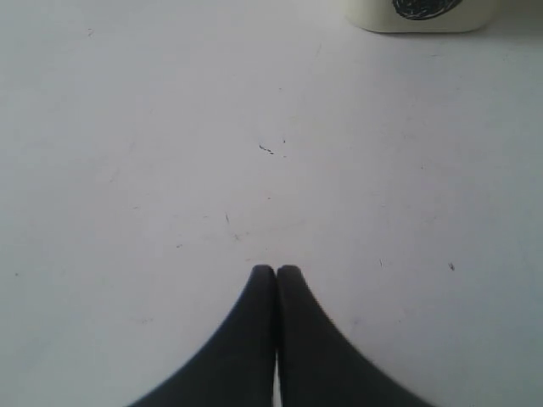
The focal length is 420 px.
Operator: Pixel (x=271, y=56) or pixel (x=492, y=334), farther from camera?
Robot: Pixel (x=271, y=56)
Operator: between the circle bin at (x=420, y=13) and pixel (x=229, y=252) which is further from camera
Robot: The circle bin at (x=420, y=13)
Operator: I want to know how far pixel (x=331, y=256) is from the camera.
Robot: About 25.0 cm
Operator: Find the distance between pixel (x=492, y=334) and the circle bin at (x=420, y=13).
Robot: About 30.0 cm
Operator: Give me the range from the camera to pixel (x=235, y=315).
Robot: About 8.8 cm
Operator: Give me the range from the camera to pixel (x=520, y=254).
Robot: About 24.9 cm
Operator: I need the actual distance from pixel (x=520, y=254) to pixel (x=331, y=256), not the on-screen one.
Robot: About 11.1 cm
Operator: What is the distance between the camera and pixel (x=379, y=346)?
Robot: About 21.4 cm
